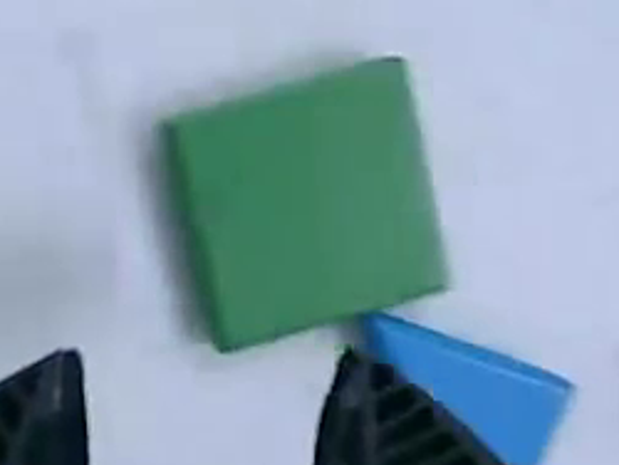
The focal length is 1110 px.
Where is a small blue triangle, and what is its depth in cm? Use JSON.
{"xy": [508, 399], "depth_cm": 17.1}
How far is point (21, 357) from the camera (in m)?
0.17
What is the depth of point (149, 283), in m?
0.17
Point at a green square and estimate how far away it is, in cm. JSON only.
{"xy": [300, 181], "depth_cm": 16.0}
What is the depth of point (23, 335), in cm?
16.5
